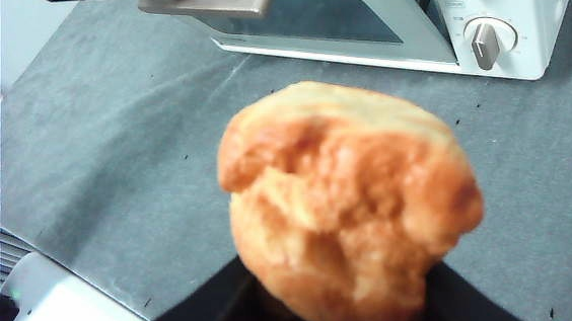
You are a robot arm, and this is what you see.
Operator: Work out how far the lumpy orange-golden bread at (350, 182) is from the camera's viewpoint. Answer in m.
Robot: The lumpy orange-golden bread at (350, 182) sits about 0.078 meters away.
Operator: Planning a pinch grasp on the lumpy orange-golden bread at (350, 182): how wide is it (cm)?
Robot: Around 4.7 centimeters, I'd say.
